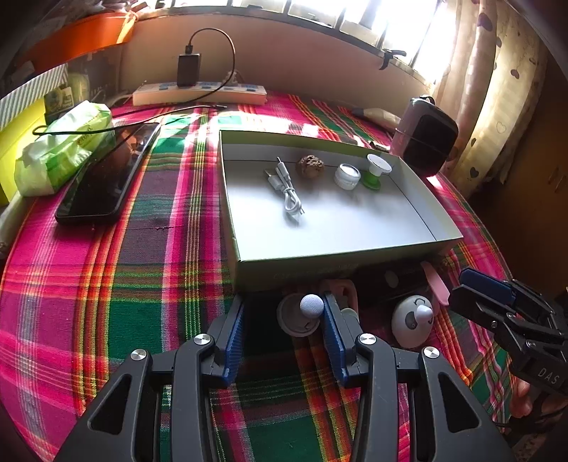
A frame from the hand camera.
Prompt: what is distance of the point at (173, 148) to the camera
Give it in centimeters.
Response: 20.2 centimeters

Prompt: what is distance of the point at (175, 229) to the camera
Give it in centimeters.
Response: 14.5 centimeters

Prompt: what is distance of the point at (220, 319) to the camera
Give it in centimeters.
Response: 9.5 centimeters

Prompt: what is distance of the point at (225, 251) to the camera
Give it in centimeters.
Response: 14.5 centimeters

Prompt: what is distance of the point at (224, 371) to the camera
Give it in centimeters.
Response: 6.7 centimeters

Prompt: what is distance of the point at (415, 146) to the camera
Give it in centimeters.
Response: 28.6 centimeters

